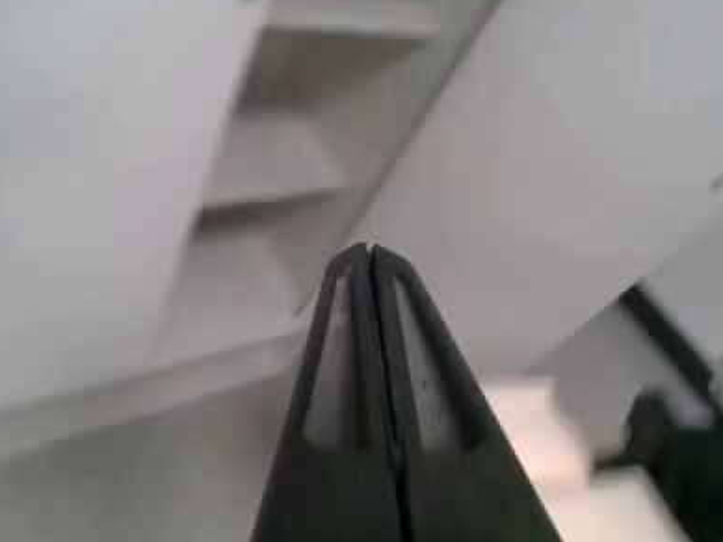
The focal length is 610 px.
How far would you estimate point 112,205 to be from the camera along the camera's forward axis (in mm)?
368

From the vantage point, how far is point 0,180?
0.31 m

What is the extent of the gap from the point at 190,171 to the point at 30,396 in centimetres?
22.1

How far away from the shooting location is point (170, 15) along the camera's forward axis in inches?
12.26

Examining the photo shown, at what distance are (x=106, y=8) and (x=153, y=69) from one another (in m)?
0.04

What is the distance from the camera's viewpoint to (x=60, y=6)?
271mm

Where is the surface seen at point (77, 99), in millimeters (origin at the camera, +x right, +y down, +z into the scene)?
(-150, -90, 306)

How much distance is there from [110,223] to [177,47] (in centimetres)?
12.2

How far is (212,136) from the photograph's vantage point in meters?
0.39

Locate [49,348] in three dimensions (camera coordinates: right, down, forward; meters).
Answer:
(-0.227, 0.056, 0.417)

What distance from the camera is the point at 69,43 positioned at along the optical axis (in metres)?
0.28

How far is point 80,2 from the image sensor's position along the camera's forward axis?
0.28 metres

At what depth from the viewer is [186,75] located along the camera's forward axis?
1.125ft

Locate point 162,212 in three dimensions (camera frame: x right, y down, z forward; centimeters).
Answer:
(-13.7, -4.0, 40.3)

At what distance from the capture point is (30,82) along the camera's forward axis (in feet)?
0.93

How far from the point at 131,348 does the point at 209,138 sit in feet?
0.65
